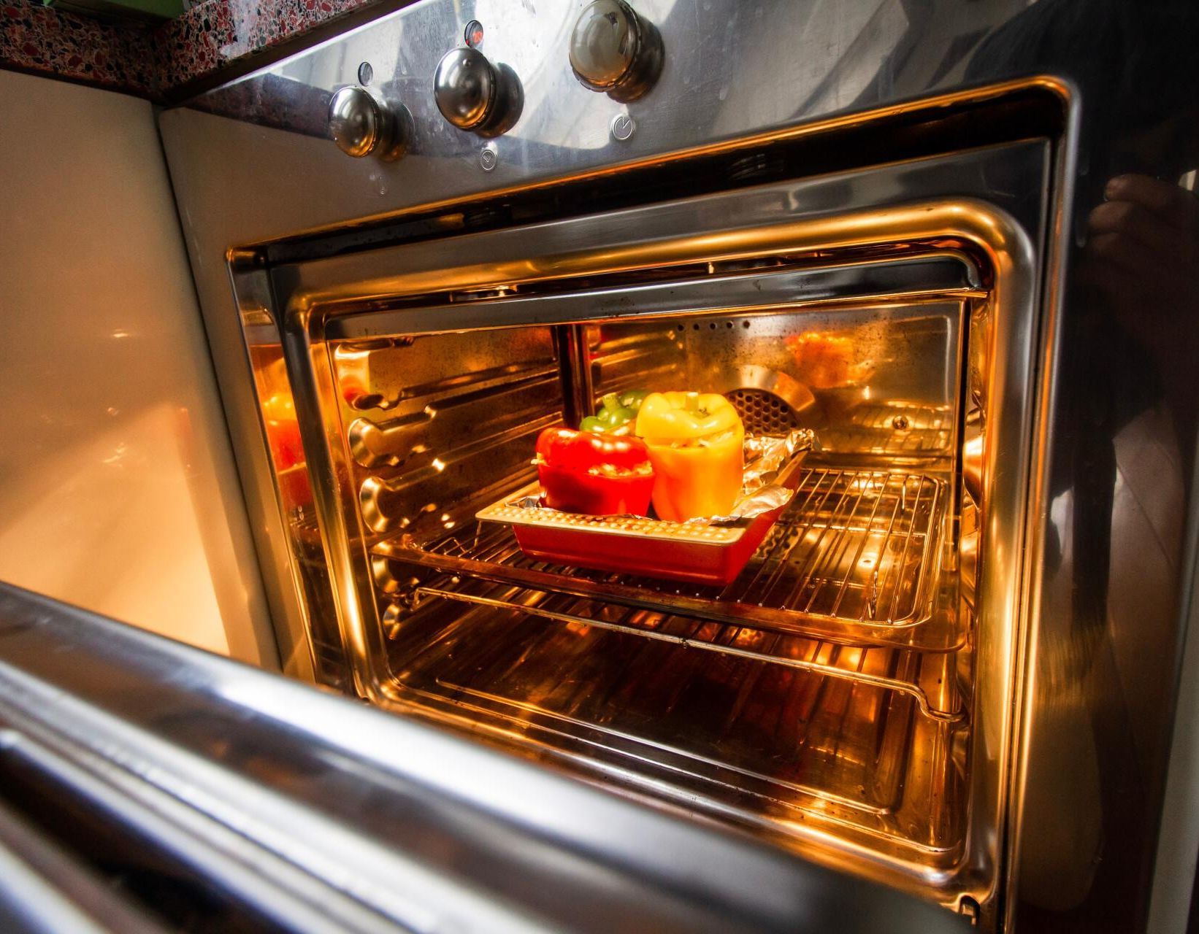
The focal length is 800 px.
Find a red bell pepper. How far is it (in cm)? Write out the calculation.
Position in the image: (594, 473)
Endpoints: (537, 459), (653, 487)
Span in pixels = √((653 - 537)² + (487 - 459)²) = 119 px
True span ≈ 8.4 cm
Depth = focal length × true span / span in pixels = 800 × 8.4 / 119 = 56.5 cm
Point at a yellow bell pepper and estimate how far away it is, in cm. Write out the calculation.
Position in the image: (692, 453)
Endpoints: (681, 393), (704, 515)
Span in pixels = √((704 - 681)² + (515 - 393)²) = 124 px
True span ≈ 8.9 cm
Depth = focal length × true span / span in pixels = 800 × 8.9 / 124 = 57.4 cm
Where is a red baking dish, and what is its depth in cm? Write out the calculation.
Position in the image: (640, 538)
Endpoints: (475, 516), (763, 538)
Span in pixels = √((763 - 475)² + (538 - 516)²) = 289 px
True span ≈ 19.1 cm
Depth = focal length × true span / span in pixels = 800 × 19.1 / 289 = 52.9 cm
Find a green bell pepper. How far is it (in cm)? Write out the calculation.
Position in the image: (615, 413)
Endpoints: (579, 430), (648, 392)
Span in pixels = √((648 - 579)² + (430 - 392)²) = 79 px
True span ≈ 6.3 cm
Depth = focal length × true span / span in pixels = 800 × 6.3 / 79 = 63.8 cm
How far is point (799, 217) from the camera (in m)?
0.374
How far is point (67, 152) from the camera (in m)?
0.518
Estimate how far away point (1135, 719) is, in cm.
34.5
